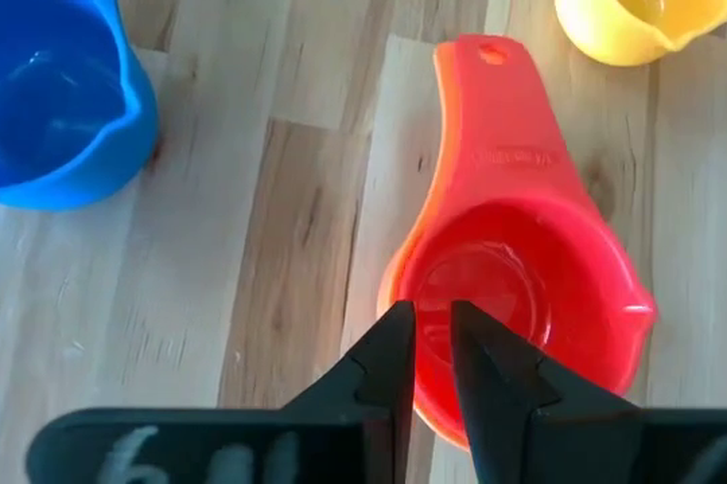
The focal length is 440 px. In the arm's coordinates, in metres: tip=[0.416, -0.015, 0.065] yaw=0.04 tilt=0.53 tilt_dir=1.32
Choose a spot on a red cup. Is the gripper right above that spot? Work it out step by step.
Red cup: pixel (512, 248)
Going straight down, the gripper lands at: (394, 318)
Offset right in the picture ≈ 0.041 m
Offset up in the picture ≈ 0.026 m
Picture right, in the arm's axes = (cos(yaw), sin(yaw)) = (cos(0.04), sin(0.04)) = (0.999, 0.040)
Picture up, in the arm's axes = (-sin(yaw), cos(yaw)) = (-0.040, 0.999)
Move = offset right × picture right + offset up × picture up = 0.041 × (0.999, 0.040) + 0.026 × (-0.040, 0.999) = (0.040, 0.028) m
Goal = tip + move = (0.416, -0.015) + (0.040, 0.028) = (0.456, 0.013) m
Distance to move = √(0.040² + 0.028²) = 0.049 m
Lined up (within 0.02 m)? 0.049 ≥ 0.02, so no
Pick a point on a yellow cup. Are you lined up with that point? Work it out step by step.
Yellow cup: pixel (626, 31)
Going straight down, the gripper lands at: (394, 318)
Offset right in the picture ≈ 0.094 m
Offset up in the picture ≈ 0.118 m
Picture right, in the arm's axes = (cos(yaw), sin(yaw)) = (cos(0.04), sin(0.04)) = (0.999, 0.040)
Picture up, in the arm's axes = (-sin(yaw), cos(yaw)) = (-0.040, 0.999)
Move = offset right × picture right + offset up × picture up = 0.094 × (0.999, 0.040) + 0.118 × (-0.040, 0.999) = (0.089, 0.122) m
Goal = tip + move = (0.416, -0.015) + (0.089, 0.122) = (0.505, 0.107) m
Distance to move = √(0.089² + 0.122²) = 0.151 m
Lined up (within 0.02 m)? 0.151 ≥ 0.02, so no
